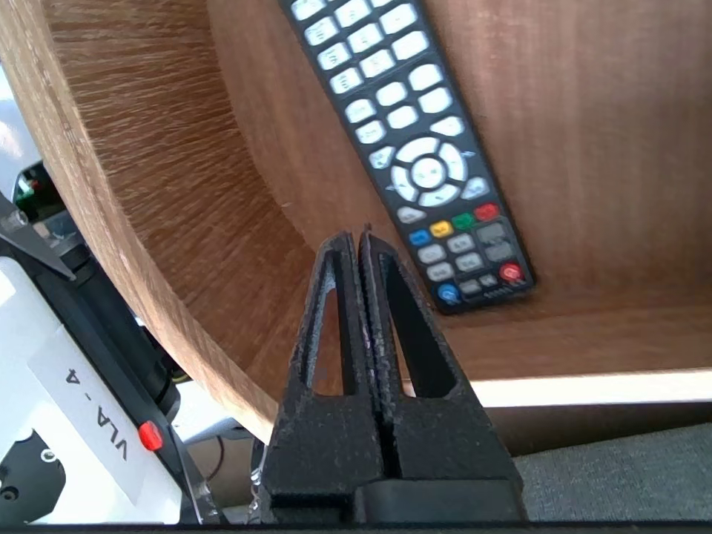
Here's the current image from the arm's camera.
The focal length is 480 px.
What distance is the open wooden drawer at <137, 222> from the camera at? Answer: 15.8 centimeters from the camera.
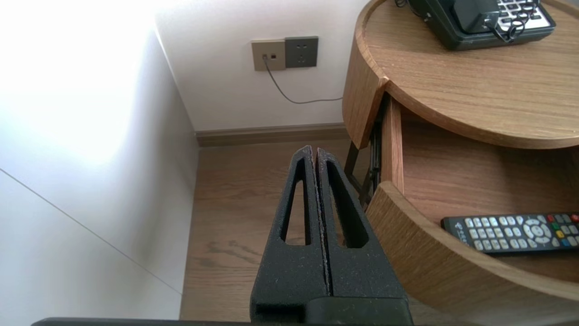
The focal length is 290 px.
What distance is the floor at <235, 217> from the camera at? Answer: 88.1 centimeters from the camera.
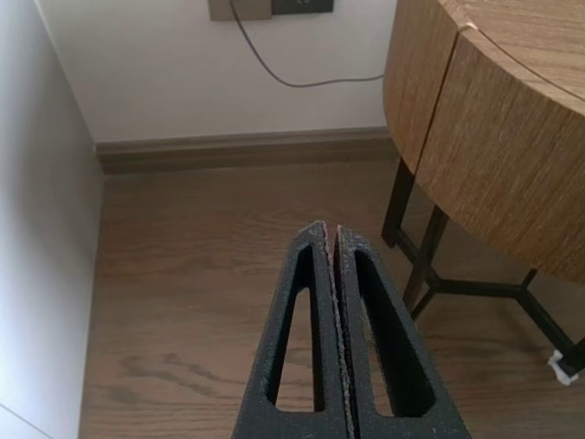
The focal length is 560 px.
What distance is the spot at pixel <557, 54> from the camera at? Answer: 38.1 centimeters from the camera.
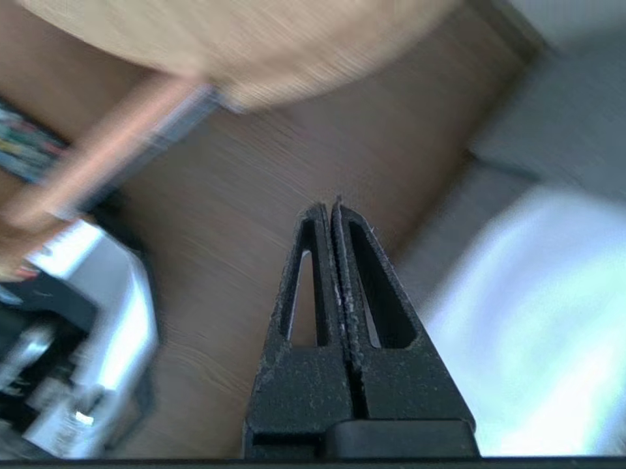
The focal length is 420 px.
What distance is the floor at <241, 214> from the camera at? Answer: 93.7 centimeters from the camera.
